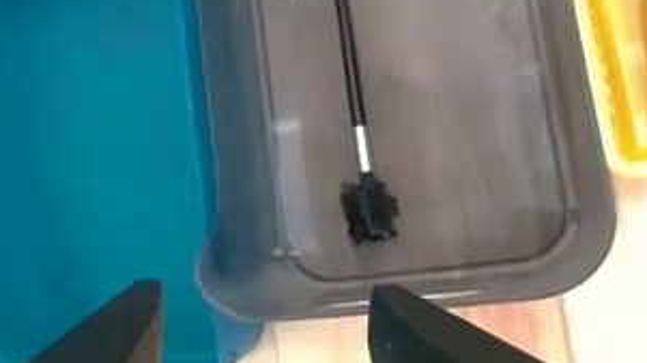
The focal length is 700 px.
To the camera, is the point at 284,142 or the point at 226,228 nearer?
the point at 226,228

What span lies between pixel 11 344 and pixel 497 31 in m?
0.30

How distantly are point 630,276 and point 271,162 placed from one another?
0.15 metres

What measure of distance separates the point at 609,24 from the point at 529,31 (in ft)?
0.10

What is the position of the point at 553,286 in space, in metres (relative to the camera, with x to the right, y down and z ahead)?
(0.067, 0.032, 0.223)

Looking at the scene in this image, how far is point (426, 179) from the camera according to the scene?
31.4cm

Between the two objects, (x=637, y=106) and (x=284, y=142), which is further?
(x=284, y=142)

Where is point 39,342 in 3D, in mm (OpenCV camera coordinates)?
(-156, 89, 364)

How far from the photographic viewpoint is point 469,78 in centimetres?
31.3

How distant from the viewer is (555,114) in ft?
0.98

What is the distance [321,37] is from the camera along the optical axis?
0.33m

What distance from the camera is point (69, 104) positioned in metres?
0.38

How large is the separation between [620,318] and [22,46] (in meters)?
0.33

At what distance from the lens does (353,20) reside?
331 mm

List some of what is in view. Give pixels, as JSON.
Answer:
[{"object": "clear tray", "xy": [547, 209]}]

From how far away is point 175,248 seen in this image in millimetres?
347

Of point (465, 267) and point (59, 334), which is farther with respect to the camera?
point (59, 334)

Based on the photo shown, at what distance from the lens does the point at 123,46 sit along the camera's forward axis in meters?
0.37
